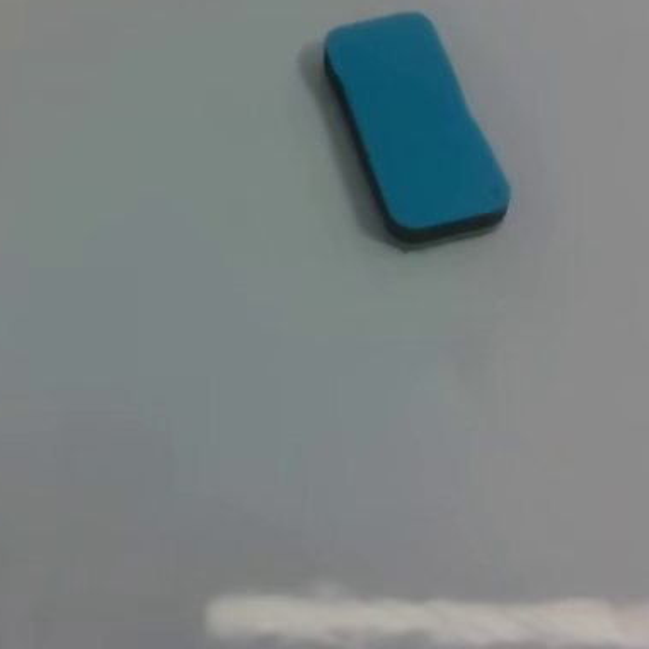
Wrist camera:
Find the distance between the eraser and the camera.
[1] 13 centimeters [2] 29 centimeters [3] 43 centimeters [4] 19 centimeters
[3] 43 centimeters
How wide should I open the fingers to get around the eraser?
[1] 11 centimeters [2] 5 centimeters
[2] 5 centimeters
